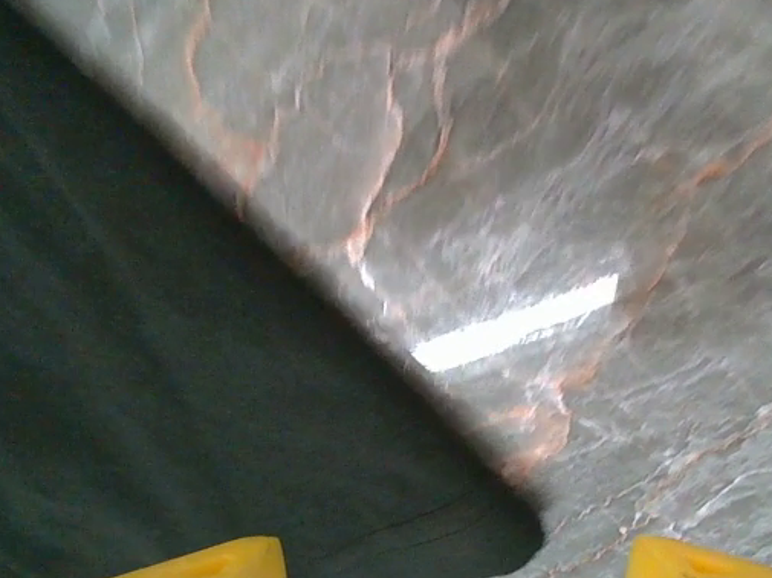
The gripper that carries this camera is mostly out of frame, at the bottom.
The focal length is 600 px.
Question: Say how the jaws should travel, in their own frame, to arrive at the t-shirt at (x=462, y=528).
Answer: Right: 0.2 cm / down: 3.9 cm / forward: 4.9 cm

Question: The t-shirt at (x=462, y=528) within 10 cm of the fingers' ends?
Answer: Yes

